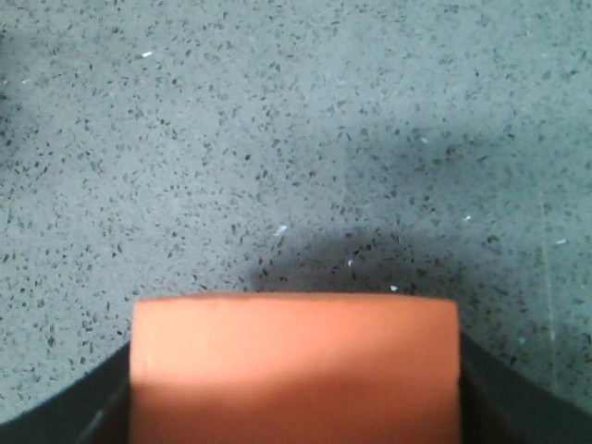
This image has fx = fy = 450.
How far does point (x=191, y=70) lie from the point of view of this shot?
19.0 cm
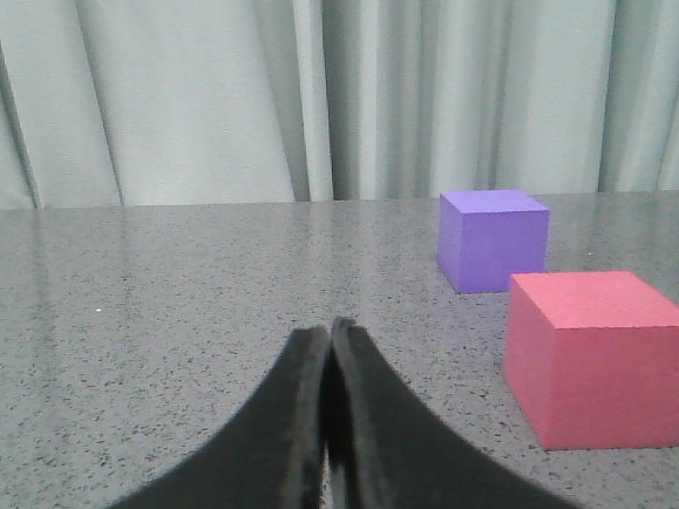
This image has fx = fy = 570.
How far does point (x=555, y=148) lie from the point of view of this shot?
66.3 cm
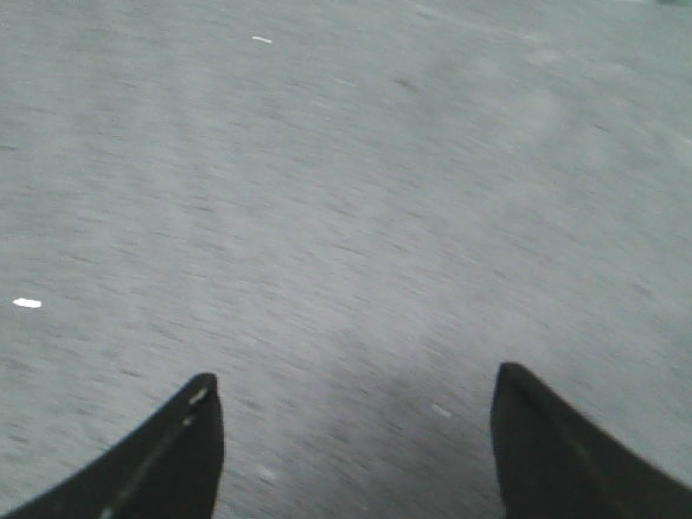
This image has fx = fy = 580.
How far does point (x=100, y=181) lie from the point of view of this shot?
32.7 cm
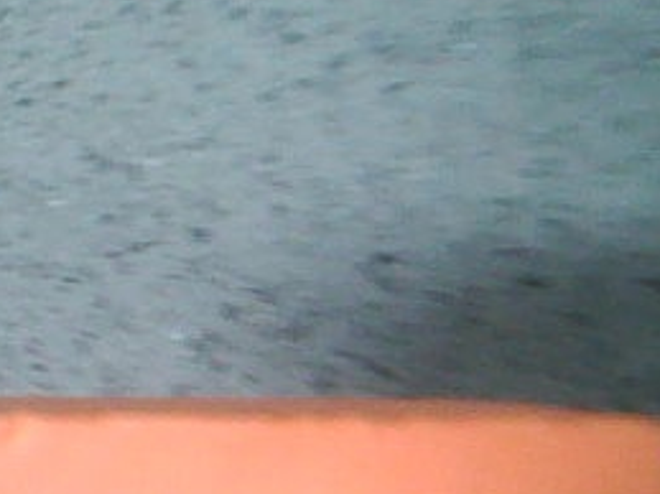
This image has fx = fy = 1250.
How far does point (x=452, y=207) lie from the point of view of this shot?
21.2 cm
